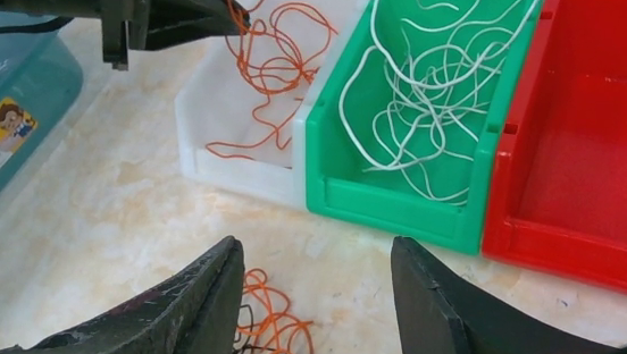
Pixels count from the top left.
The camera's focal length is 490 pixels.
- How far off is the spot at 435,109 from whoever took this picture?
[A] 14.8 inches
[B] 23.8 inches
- A
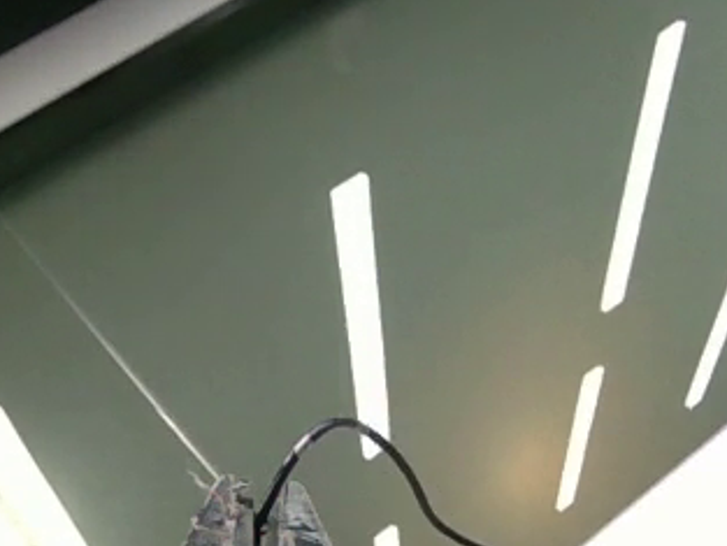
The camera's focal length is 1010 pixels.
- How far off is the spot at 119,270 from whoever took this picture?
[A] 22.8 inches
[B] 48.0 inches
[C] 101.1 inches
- B
